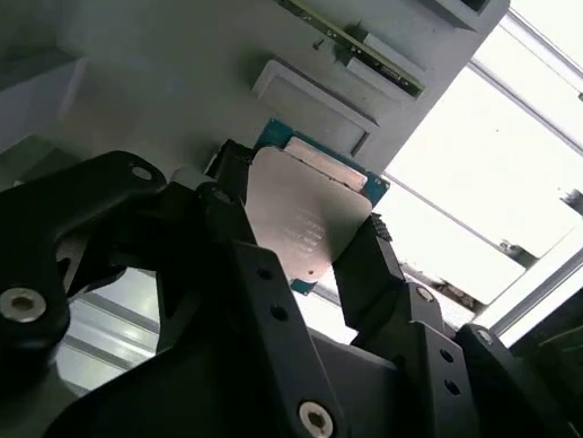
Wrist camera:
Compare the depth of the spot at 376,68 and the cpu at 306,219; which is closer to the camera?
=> Going with the cpu at 306,219.
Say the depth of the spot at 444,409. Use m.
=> The depth is 0.080 m.
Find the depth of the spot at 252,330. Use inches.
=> Around 2.9 in.
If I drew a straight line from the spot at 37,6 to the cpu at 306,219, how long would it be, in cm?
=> Looks like 14.4 cm.
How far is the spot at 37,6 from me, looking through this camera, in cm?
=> About 17.9 cm.
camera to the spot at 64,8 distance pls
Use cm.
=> Roughly 18.0 cm.
